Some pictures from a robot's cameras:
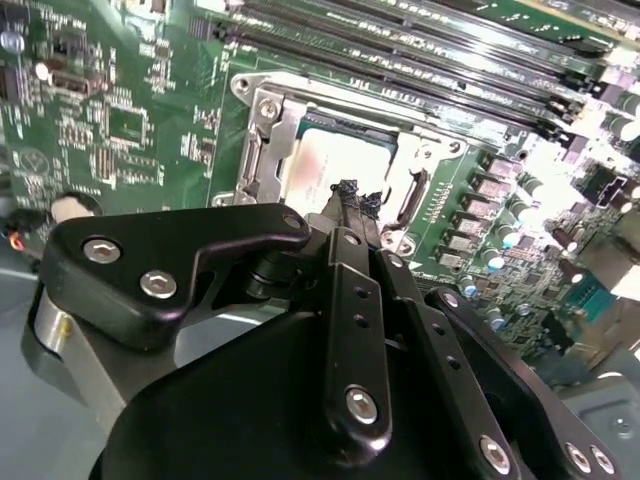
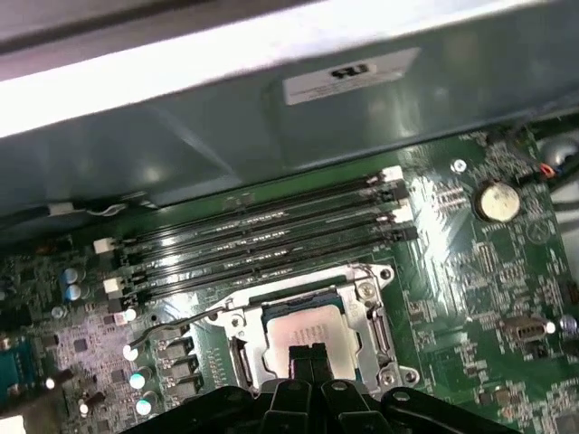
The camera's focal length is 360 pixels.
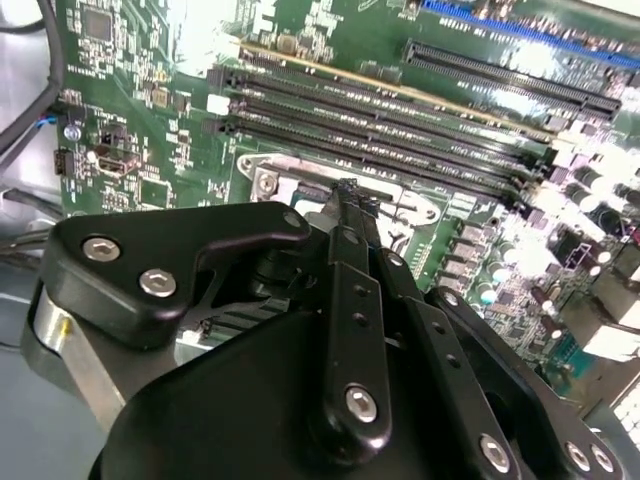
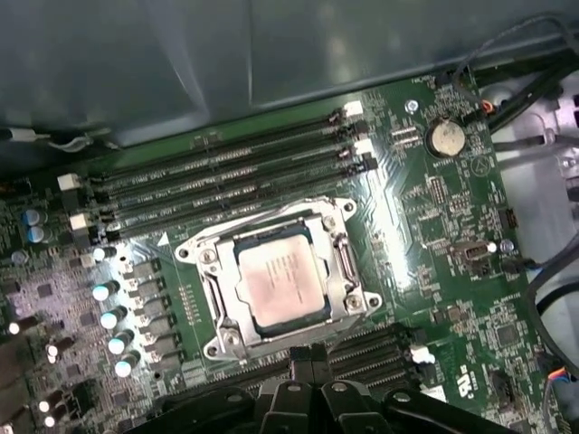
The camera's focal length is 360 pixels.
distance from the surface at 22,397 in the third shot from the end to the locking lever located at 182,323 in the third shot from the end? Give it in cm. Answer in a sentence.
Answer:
I get 8.8 cm.
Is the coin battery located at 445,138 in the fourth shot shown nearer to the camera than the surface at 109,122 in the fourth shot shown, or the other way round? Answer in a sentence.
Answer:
The closer one is the surface at 109,122 in the fourth shot shown.
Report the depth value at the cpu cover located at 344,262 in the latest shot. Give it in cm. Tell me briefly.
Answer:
Looks like 19.7 cm.
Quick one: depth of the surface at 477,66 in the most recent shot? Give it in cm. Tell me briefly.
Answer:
Depth: 22.1 cm.
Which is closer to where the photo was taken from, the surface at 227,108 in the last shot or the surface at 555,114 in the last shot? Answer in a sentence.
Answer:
The surface at 227,108 in the last shot is closer.
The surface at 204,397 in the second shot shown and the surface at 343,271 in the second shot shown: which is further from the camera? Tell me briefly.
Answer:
The surface at 343,271 in the second shot shown.
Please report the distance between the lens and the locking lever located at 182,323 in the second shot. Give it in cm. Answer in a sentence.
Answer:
I'd say 19.0 cm.
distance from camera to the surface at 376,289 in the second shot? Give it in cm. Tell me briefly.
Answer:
18.5 cm.
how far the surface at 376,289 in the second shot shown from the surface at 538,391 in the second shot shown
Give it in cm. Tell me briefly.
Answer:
10.2 cm
